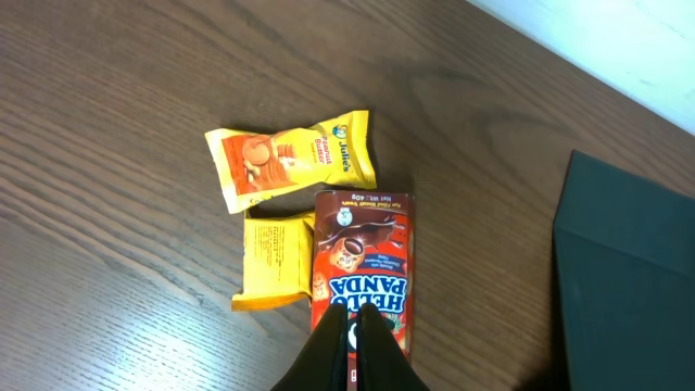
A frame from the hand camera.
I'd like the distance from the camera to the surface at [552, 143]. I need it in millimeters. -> 339 millimeters
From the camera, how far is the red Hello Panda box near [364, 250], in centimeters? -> 26.1 centimeters
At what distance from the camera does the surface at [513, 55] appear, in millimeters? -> 340 millimeters
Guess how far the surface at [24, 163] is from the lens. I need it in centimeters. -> 26.7 centimeters
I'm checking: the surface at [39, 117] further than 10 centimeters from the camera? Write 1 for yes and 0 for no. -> 1
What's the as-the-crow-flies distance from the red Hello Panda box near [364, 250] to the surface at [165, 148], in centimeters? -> 17.9 centimeters
